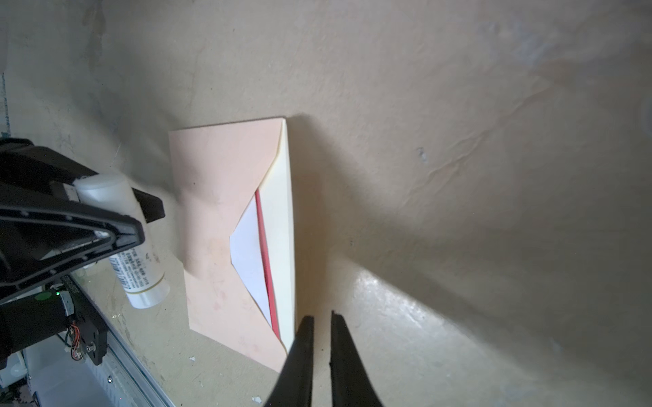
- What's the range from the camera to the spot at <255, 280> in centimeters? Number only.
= 15.9
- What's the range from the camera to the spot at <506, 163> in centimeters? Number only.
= 8.7
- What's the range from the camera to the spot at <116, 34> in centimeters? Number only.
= 19.8
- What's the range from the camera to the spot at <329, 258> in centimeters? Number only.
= 13.0
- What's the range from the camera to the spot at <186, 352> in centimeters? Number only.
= 21.9
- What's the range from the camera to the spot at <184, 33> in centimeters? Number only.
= 15.9
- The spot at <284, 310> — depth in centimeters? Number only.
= 15.1
